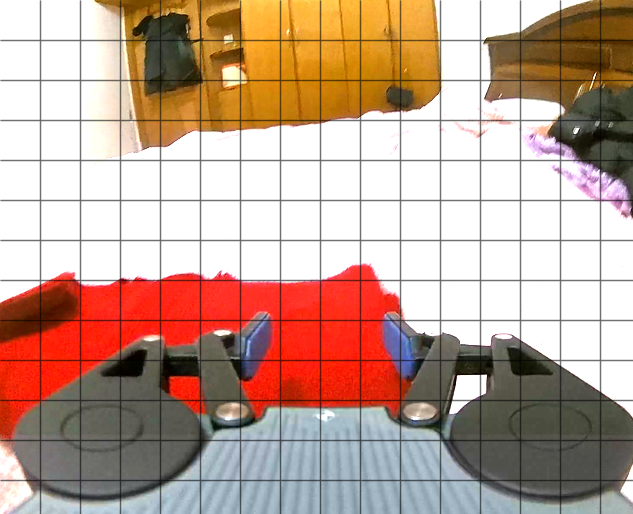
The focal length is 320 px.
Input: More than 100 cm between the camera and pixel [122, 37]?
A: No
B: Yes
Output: B: Yes
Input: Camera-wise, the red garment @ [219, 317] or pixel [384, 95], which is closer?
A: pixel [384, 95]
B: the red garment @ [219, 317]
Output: B: the red garment @ [219, 317]
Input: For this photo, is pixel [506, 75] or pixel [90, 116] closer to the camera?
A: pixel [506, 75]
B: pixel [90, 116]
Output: A: pixel [506, 75]
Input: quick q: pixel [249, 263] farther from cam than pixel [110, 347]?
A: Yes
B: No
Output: A: Yes
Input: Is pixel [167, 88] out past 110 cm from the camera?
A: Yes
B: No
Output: A: Yes
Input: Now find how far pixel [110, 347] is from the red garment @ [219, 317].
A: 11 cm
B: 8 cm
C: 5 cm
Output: A: 11 cm
